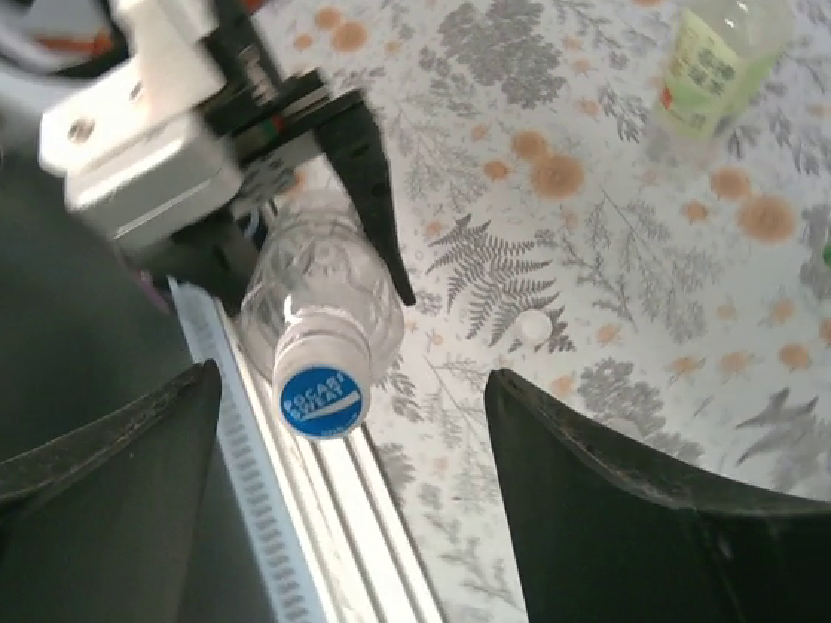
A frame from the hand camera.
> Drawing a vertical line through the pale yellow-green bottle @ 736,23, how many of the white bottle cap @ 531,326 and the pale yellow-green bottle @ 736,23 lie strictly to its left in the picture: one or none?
one
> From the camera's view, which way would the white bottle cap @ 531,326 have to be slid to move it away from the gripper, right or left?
right
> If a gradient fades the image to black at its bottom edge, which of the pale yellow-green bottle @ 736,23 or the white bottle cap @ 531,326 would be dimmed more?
the white bottle cap
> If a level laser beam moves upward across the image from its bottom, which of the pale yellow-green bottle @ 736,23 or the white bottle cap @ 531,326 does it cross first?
the white bottle cap
